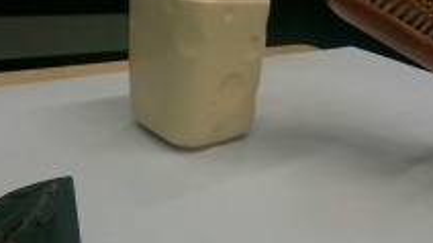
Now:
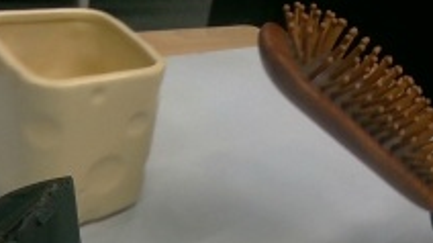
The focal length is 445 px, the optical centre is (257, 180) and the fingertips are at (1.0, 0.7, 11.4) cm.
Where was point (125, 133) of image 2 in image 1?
[245, 54]
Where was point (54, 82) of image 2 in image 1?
[199, 0]
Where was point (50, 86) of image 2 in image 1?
[197, 2]
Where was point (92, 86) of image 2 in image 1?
[226, 5]
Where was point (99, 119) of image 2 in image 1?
[228, 36]
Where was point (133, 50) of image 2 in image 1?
out of view
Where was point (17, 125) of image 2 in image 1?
[170, 43]
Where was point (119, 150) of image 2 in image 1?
[241, 69]
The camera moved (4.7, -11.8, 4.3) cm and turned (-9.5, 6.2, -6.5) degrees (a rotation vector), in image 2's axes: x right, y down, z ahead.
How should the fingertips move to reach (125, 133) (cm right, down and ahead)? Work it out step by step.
Same point in image 1: (245, 54)
Lens distortion: small
With the camera's turn undone = (245, 54) rotated by (9.5, -6.2, 6.5) degrees = (214, -35)
Disparity in y = -35 - 133 = -168 px
Pixels from centre = -35 - 180 = -215 px
Depth = (focal length · move down - pixels from centre · move ahead) / disparity = (445 · (-11.8) - (-215) · 4.3) / (-168) = (-5251 - (-924.5)) / (-168) = -4326.5 / (-168) = 25.8 cm
Right of the camera = (x - centre x) · depth / focal length = (125 - 257) · 25.8 / 445 = -7.7 cm
Down from the camera = (y - centre y) · depth / focal length = (133 - 180) · 25.8 / 445 = -2.7 cm
From the fingertips = (right, down, depth) - fingertips = (-7.7, -2.7, 25.8) - (1.0, 0.7, 11.4) = (-8.7, -3.4, 14.4) cm
Between the fingers? no
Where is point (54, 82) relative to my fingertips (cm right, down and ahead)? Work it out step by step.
Same point in image 1: (199, 0)
Lens distortion: small
With the camera's turn undone = (199, 0) rotated by (9.5, -6.2, 6.5) degrees = (169, -107)
Disparity in y = -107 - 82 = -189 px
Pixels from centre = -107 - 180 = -287 px
Depth = (focal length · move down - pixels from centre · move ahead) / disparity = (445 · (-11.8) - (-287) · 4.3) / (-189) = (-5251 - (-1234.1)) / (-189) = -4016.9 / (-189) = 21.3 cm
Right of the camera = (x - centre x) · depth / focal length = (54 - 257) · 21.3 / 445 = -9.7 cm
Down from the camera = (y - centre y) · depth / focal length = (82 - 180) · 21.3 / 445 = -4.7 cm
From the fingertips = (right, down, depth) - fingertips = (-9.7, -4.7, 21.3) - (1.0, 0.7, 11.4) = (-10.7, -5.4, 9.9) cm
Between the fingers? no
